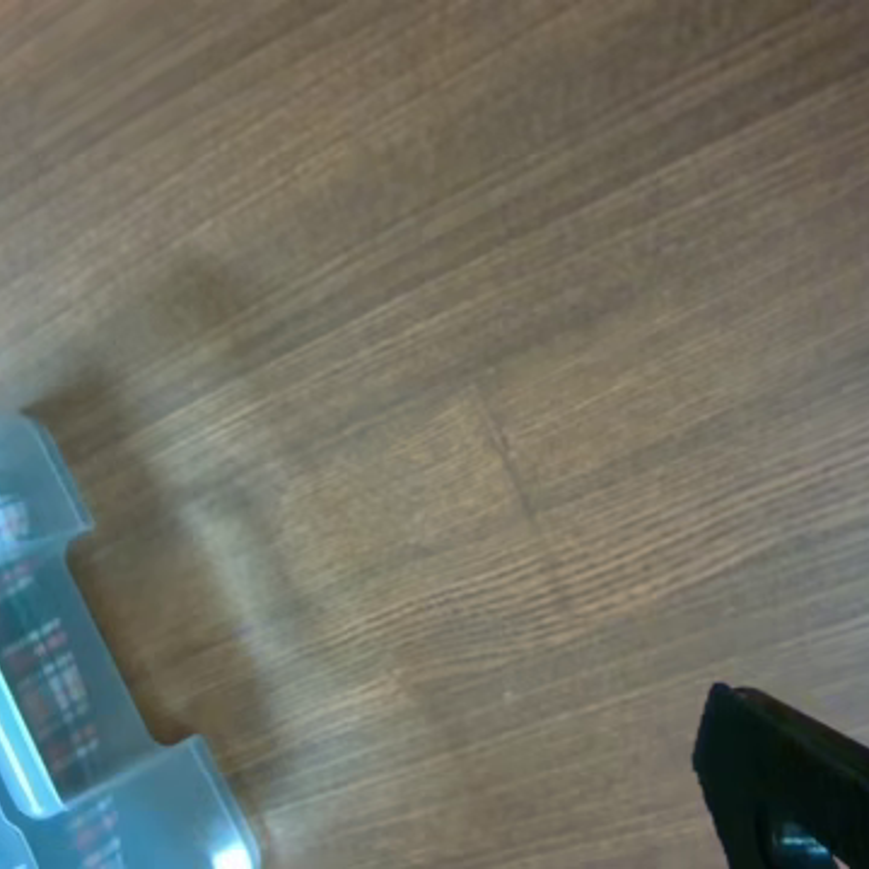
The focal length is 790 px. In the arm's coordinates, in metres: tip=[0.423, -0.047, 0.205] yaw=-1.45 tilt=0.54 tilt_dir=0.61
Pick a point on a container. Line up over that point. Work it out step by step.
Container: pixel (39, 821)
Where the gripper would land: (493, 546)
Gap right in the picture ~ -0.122 m
Gap up in the picture ~ -0.075 m
Picture right, in the arm's axes = (cos(yaw), sin(yaw)) = (cos(-1.45), sin(-1.45)) = (0.121, -0.993)
Picture up, in the arm's axes = (-sin(yaw), cos(yaw)) = (0.993, 0.121)
Move = gap right * picture right + gap up * picture up = -0.122 * (0.121, -0.993) + (-0.075) * (0.993, 0.121) = (-0.089, 0.112) m
Goal = tip + move = (0.423, -0.047) + (-0.089, 0.112) = (0.334, 0.065) m
Distance to move = sqrt((-0.089)**2 + 0.112**2) = 0.143 m
Lined up already (within 0.02 m)? 0.143 >= 0.02, so no
